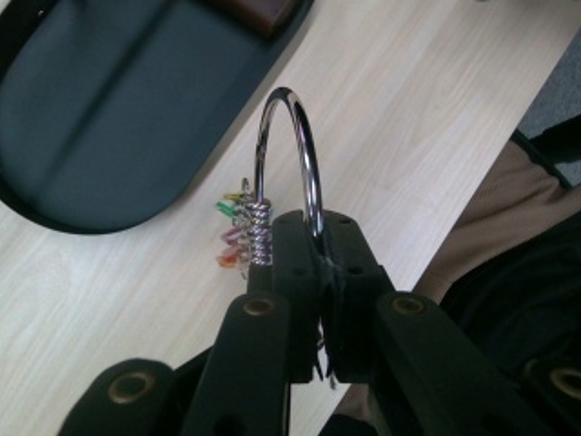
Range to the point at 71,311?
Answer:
28.1 centimetres
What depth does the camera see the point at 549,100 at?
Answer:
113.0 centimetres
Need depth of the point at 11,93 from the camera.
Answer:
26.3 centimetres
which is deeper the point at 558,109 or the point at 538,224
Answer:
the point at 558,109
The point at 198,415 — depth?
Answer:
4.9 centimetres
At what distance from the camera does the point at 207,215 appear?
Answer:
29.9 centimetres
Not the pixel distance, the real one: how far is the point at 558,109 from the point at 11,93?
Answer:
131.1 centimetres
